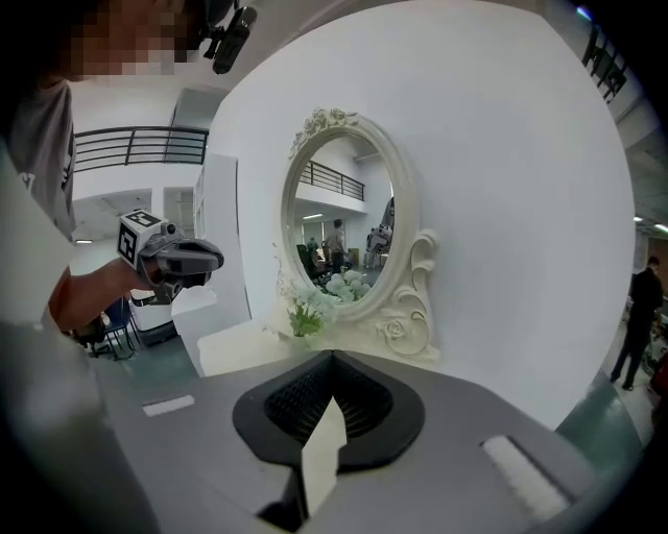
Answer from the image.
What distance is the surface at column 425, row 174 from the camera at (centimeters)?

28.0 centimeters

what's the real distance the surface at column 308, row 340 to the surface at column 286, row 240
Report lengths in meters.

0.393 meters

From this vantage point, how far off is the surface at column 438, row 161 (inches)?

10.1 inches

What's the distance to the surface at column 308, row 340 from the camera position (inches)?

19.6 inches

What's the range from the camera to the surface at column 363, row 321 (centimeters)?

44.9 centimeters

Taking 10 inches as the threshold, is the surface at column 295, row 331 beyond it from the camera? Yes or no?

yes

